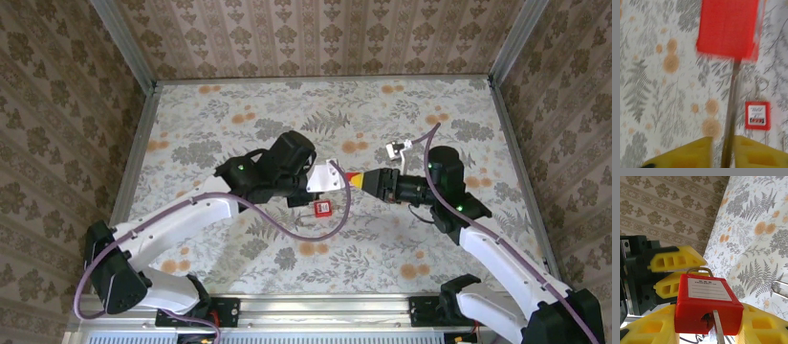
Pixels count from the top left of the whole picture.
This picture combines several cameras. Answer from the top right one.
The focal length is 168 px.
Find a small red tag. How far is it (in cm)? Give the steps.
Pixel: (757, 115)
Opposite edges: (758, 101), (758, 129)
Span in pixels = 129 - 101 = 28 px
Actual span ≈ 4.4 cm
Depth = focal length · actual span / span in pixels = 168 · 4.4 / 28 = 26.4 cm
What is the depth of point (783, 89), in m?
0.273
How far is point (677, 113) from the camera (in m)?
0.355
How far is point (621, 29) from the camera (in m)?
0.473
